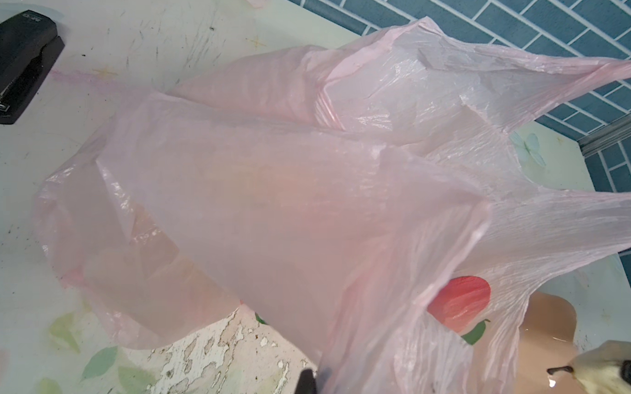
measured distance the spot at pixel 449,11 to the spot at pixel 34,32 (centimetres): 57.9
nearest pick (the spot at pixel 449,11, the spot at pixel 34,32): spot at pixel 34,32
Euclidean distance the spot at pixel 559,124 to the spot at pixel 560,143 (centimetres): 6.1
